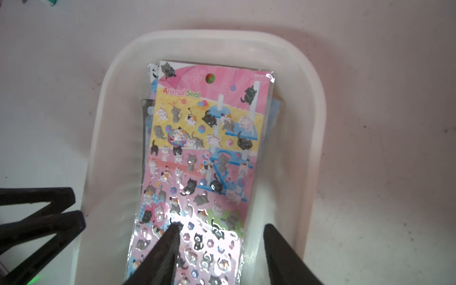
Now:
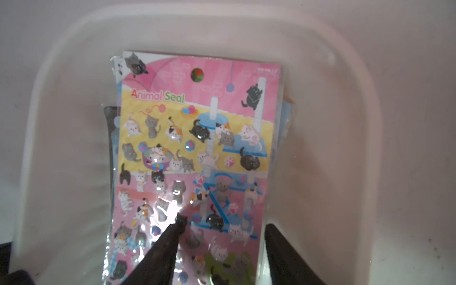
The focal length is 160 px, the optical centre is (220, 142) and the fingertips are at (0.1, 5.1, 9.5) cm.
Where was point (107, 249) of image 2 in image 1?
[138, 203]
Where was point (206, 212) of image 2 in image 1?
[210, 179]
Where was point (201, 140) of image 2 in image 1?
[209, 125]
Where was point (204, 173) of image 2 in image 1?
[210, 149]
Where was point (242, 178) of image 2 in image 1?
[238, 155]
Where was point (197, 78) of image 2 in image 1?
[209, 81]
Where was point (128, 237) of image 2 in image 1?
[153, 193]
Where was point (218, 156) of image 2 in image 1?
[222, 138]
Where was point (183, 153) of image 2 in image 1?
[197, 134]
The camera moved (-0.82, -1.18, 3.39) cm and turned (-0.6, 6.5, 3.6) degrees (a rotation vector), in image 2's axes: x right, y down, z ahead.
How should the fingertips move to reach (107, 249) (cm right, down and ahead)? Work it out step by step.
In image 1: (138, 203)
Lens distortion: small
Without the rotation = (138, 203) rotated by (0.6, -6.5, -3.6) degrees = (118, 211)
Disparity in y = 211 − 249 = -38 px
Pixels from centre = 211 − 142 = 69 px
Depth = (focal length × move down − pixels from centre × move ahead) / disparity = (160 × (-1.18) − 69 × 3.39) / (-38) = (-188.8 − 233.91) / (-38) = -422.71 / (-38) = 11.1 cm
Right of the camera ≈ -7.8 cm
Down from the camera ≈ 7.0 cm
Offset = (right, down, depth) − fingertips = (-7.8, 7.0, 11.1) − (0.1, 5.1, 9.5) = (-7.9, 1.9, 1.6) cm
Between the fingers? no
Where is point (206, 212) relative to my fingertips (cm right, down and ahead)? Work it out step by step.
In image 1: (210, 179)
Lens distortion: small
Without the rotation = (210, 179) rotated by (0.6, -6.5, -3.6) degrees = (194, 179)
Disparity in y = 179 − 212 = -33 px
Pixels from centre = 179 − 142 = 37 px
Depth = (focal length × move down − pixels from centre × move ahead) / disparity = (160 × (-1.18) − 37 × 3.39) / (-33) = (-188.8 − 125.43) / (-33) = -314.23 / (-33) = 9.5 cm
Right of the camera ≈ -0.8 cm
Down from the camera ≈ 3.9 cm
Offset = (right, down, depth) − fingertips = (-0.8, 3.9, 9.5) − (0.1, 5.1, 9.5) = (-0.9, -1.2, 0.0) cm
Between the fingers? maybe
